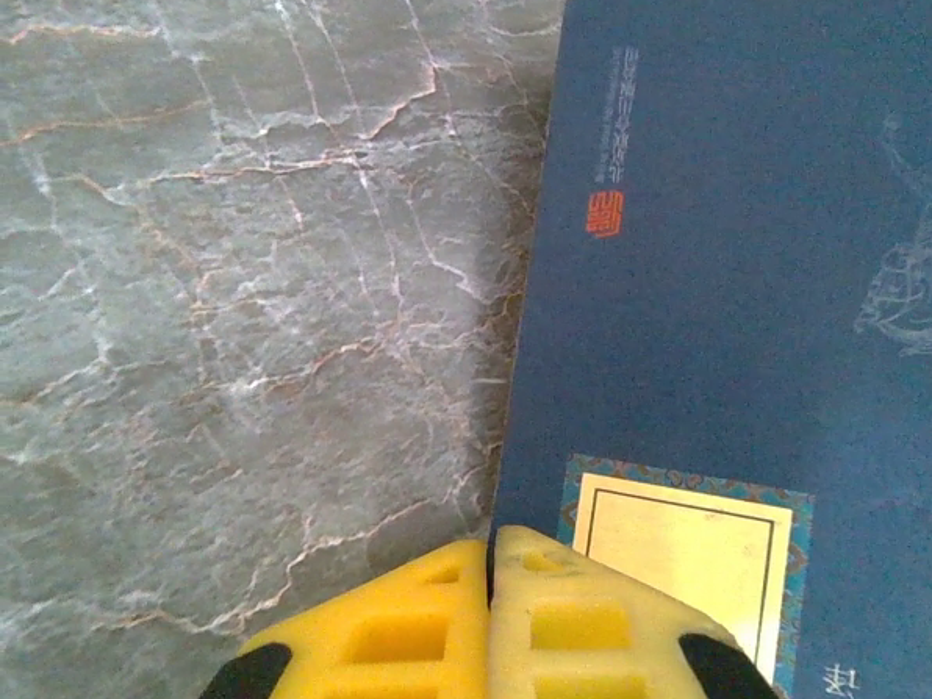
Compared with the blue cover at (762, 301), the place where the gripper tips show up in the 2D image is lower.
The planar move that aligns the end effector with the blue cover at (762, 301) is 35 millimetres to the right and 41 millimetres up.
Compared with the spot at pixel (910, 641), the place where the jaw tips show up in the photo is higher.
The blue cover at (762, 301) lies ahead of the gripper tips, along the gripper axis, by 9 millimetres.
